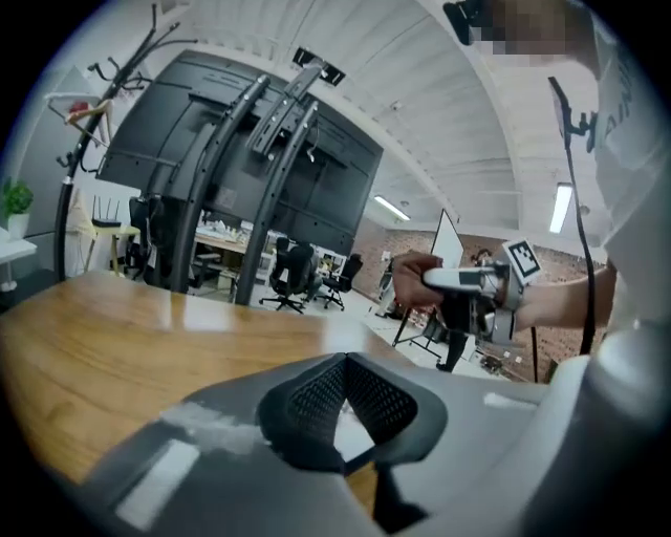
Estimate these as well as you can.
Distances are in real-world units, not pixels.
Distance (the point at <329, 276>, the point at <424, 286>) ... 124 in
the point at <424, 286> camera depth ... 8 in
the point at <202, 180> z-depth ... 12 in
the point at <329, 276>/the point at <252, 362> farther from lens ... the point at <329, 276>
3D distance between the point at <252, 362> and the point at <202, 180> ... 18 in
